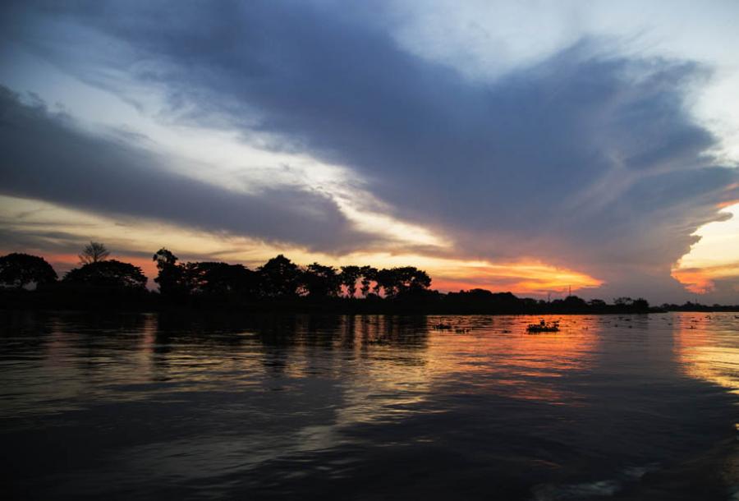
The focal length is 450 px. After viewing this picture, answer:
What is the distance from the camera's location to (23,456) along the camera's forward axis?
976 cm

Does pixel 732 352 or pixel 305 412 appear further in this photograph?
pixel 732 352

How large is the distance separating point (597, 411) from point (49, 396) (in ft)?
61.1

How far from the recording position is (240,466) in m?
9.54

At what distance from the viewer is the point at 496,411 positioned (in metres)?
15.0

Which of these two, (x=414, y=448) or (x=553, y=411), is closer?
(x=414, y=448)

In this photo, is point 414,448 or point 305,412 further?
point 305,412

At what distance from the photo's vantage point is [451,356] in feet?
100

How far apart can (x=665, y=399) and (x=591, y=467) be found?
10066 millimetres

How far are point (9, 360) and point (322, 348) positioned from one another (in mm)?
18712

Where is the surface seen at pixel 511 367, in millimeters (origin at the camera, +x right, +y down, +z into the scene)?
(8205, 6778, 26125)

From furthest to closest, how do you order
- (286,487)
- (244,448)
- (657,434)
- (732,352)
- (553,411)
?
1. (732,352)
2. (553,411)
3. (657,434)
4. (244,448)
5. (286,487)

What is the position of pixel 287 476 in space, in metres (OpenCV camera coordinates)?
(-1.63, 4.50, 8.98)

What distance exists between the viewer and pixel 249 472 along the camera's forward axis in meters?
9.16

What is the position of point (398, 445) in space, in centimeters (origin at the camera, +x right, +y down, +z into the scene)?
(72, 478, 1106)

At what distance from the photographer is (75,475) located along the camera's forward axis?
8.80m

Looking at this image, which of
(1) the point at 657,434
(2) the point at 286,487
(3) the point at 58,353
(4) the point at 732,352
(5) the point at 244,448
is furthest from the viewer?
(4) the point at 732,352

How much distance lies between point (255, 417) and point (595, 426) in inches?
396

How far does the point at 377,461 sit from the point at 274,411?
18.3ft

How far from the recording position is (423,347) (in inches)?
1430

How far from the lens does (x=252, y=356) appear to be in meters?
28.2

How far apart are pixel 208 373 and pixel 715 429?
64.0 ft

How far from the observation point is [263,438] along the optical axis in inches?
455
